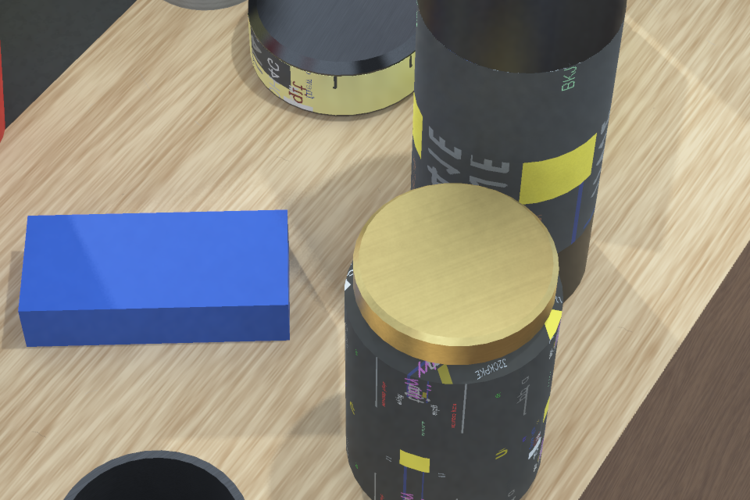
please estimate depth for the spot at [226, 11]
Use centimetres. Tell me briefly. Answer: 89.5 centimetres.
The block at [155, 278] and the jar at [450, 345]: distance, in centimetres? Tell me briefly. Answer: Around 18.0 centimetres, point to point.
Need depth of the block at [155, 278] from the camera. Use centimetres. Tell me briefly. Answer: The camera is 76.6 centimetres from the block at [155, 278].
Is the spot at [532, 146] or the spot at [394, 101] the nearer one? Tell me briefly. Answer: The spot at [532, 146], it seems.
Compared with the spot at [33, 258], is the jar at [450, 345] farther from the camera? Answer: no
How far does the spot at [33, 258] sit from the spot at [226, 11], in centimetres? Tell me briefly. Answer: They're about 18.3 centimetres apart.
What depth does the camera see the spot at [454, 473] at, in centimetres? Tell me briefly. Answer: 68.6 centimetres or so.
